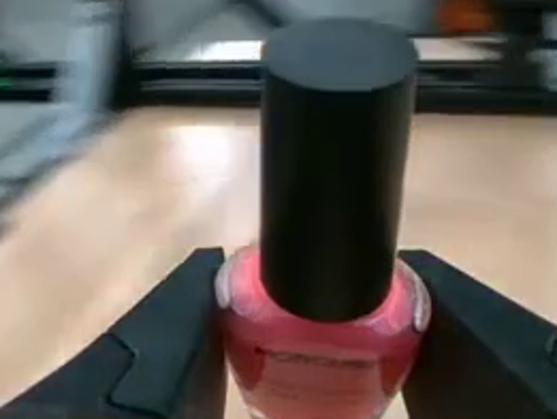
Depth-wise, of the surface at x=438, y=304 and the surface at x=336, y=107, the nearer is the surface at x=336, y=107.
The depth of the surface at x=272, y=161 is 2.9 in.
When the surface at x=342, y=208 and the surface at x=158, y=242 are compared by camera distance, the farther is the surface at x=158, y=242.
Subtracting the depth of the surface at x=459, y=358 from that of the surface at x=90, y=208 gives 17.1 in.
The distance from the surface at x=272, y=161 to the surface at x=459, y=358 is 1.2 in.
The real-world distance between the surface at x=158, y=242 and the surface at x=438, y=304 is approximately 15.3 in.
